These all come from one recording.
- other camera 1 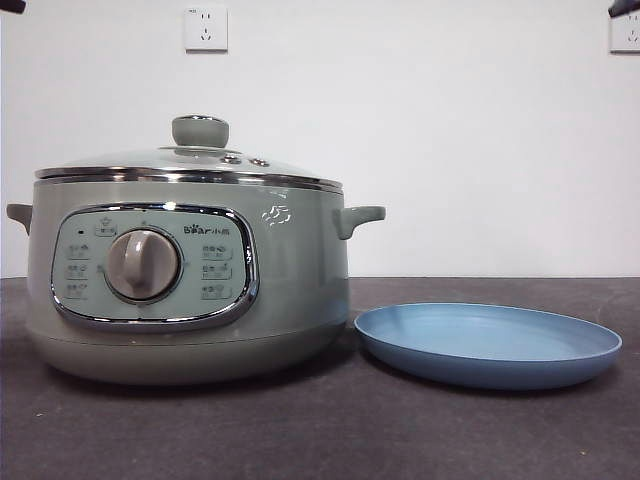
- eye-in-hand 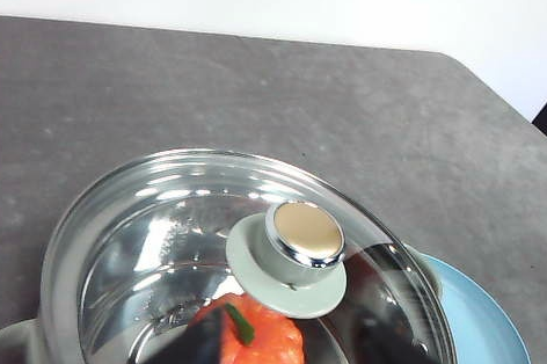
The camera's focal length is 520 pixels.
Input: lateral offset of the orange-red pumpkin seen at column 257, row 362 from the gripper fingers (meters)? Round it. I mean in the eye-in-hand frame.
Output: left 0.02
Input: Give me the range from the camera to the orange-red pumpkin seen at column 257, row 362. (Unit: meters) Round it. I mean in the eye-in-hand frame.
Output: 0.31
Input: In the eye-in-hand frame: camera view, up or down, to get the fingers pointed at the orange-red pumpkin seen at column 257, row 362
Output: down
